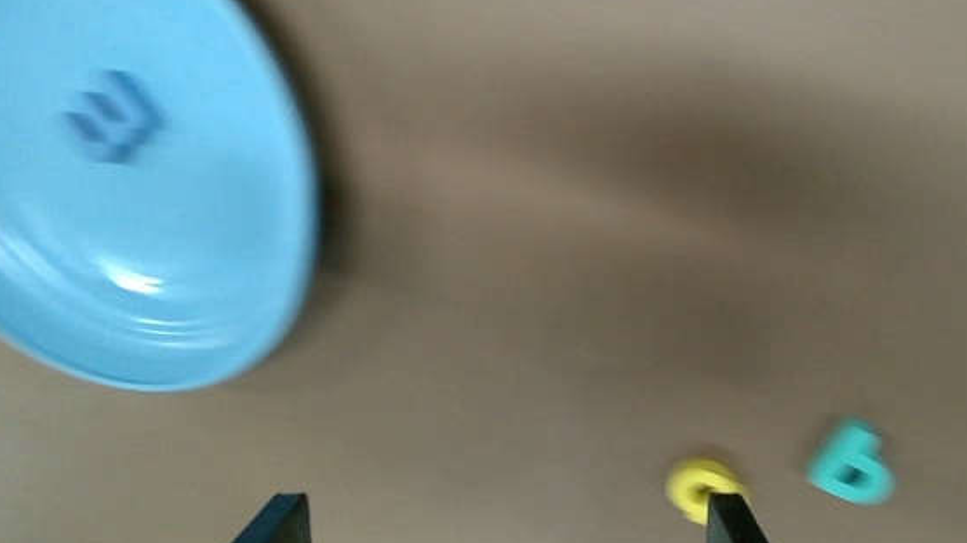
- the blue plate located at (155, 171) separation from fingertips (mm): 204
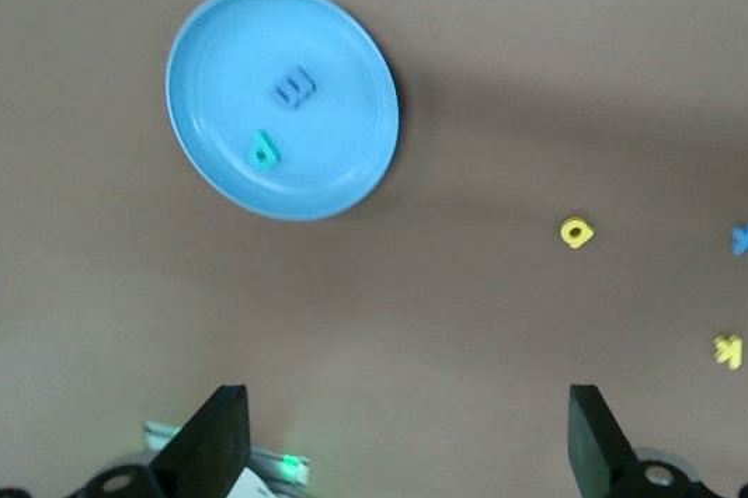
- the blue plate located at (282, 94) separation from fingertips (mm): 357
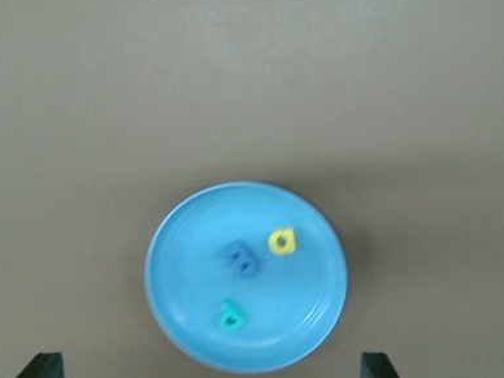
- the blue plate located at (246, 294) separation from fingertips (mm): 359
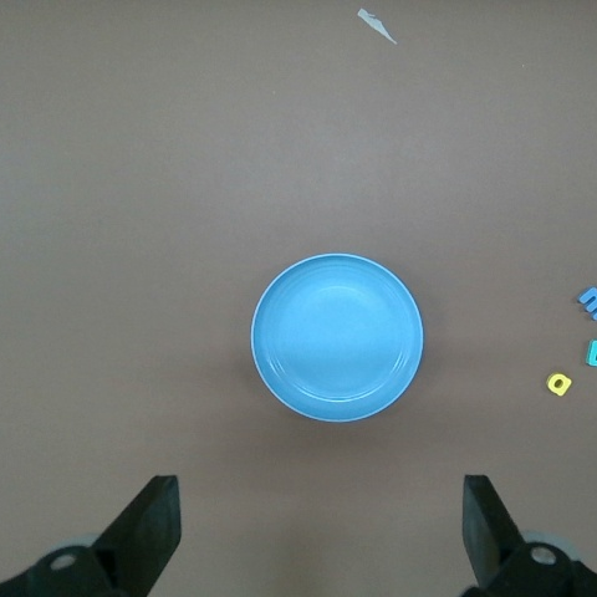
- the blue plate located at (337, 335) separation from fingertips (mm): 411
